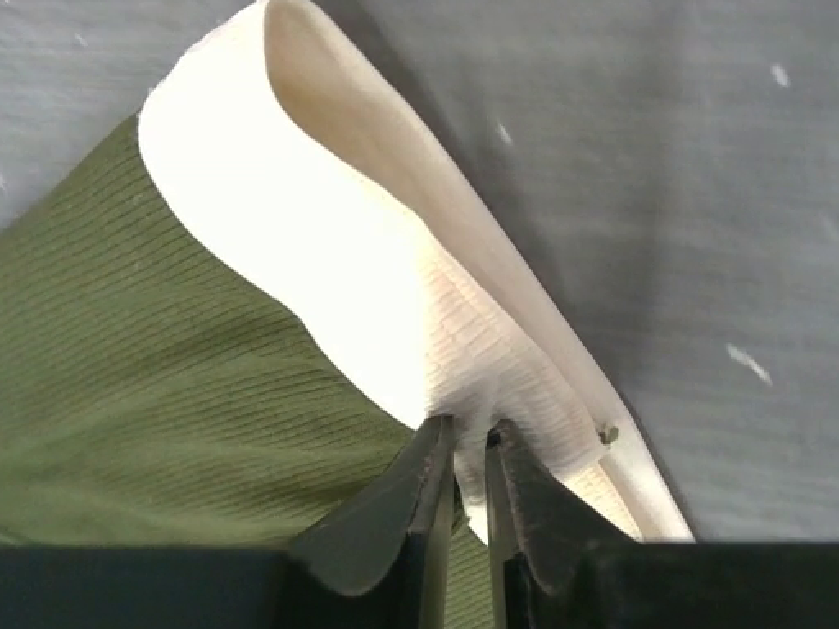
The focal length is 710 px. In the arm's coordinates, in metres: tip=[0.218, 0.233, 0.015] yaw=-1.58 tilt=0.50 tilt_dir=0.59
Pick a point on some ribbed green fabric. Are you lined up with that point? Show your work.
Ribbed green fabric: pixel (99, 385)
Spot straight below the gripper: (465, 435)
Error right in the picture ≈ -0.100 m
Error up in the picture ≈ -0.006 m, ignoring height (the point only appears above the landing spot because of the viewpoint)
Picture right, in the arm's axes = (cos(yaw), sin(yaw)) = (cos(-1.58), sin(-1.58)) = (-0.009, -1.000)
Picture up, in the arm's axes = (-sin(yaw), cos(yaw)) = (1.000, -0.009)
Move = error right × picture right + error up × picture up = -0.100 × (-0.009, -1.000) + (-0.006) × (1.000, -0.009) = (-0.005, 0.100) m
Goal = tip + move = (0.218, 0.233) + (-0.005, 0.100) = (0.213, 0.333) m
Distance to move = √((-0.005)² + 0.100²) = 0.100 m
Lined up (within 0.02 m)? 0.100 ≥ 0.02, so no
